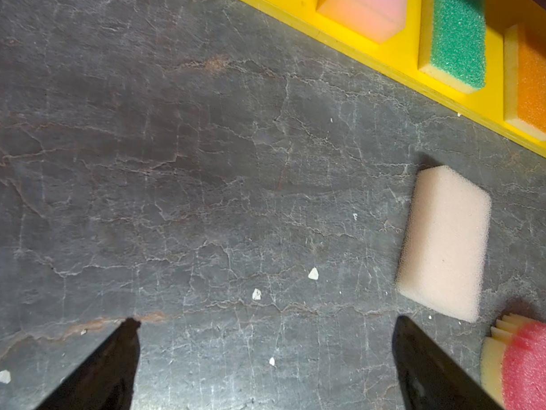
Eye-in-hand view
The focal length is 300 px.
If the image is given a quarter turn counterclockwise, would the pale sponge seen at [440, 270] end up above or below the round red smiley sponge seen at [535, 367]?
below
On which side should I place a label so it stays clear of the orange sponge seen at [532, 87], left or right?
left
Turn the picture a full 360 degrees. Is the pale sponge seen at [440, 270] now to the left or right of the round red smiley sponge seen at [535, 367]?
left
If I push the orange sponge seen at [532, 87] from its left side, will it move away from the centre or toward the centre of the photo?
away from the centre
